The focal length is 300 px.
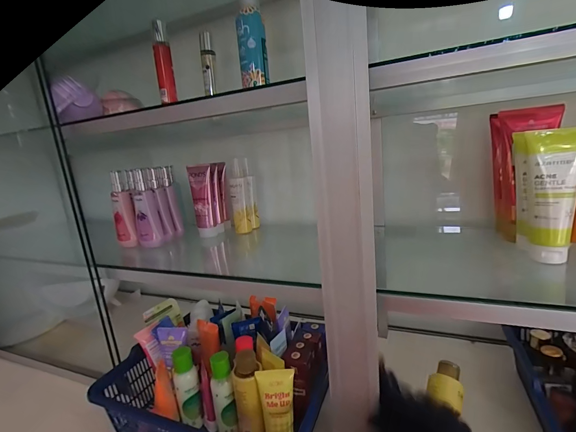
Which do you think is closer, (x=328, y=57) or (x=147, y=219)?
(x=328, y=57)

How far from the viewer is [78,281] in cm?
97.1

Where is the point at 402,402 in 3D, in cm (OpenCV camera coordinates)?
(13.9, 22.5, 36.1)

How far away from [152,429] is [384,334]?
46.3cm

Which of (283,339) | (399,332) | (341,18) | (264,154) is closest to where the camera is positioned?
(341,18)

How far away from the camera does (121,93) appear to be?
587 mm

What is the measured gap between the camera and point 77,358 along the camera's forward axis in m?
0.816

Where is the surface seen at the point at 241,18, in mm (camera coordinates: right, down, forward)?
(-67, -287, 434)

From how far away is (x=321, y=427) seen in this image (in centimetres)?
42.6

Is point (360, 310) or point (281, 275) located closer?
point (360, 310)

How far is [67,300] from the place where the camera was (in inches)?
38.40

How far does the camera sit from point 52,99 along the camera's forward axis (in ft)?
1.480

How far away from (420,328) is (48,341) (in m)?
0.962

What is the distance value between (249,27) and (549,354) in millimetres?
631

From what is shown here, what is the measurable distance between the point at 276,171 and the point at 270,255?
0.716 feet

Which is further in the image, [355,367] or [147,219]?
[147,219]

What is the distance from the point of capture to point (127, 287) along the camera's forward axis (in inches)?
39.45

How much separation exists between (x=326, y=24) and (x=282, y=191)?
0.530 meters

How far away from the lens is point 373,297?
318 millimetres

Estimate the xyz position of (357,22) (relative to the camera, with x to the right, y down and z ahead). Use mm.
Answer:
(61, -169, 262)

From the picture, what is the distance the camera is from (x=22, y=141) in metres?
0.483

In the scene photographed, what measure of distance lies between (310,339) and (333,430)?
13.6 cm

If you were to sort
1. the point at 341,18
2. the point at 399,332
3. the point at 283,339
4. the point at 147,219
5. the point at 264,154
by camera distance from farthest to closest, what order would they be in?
the point at 264,154 > the point at 399,332 > the point at 147,219 > the point at 283,339 > the point at 341,18
